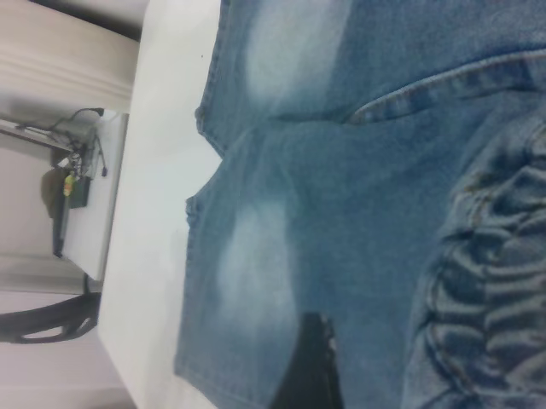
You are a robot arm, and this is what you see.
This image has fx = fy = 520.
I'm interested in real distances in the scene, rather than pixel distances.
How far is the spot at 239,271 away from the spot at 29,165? About 227.0 cm.
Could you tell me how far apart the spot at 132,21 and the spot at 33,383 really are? About 131.3 cm.
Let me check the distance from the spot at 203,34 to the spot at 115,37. About 43.0 cm.
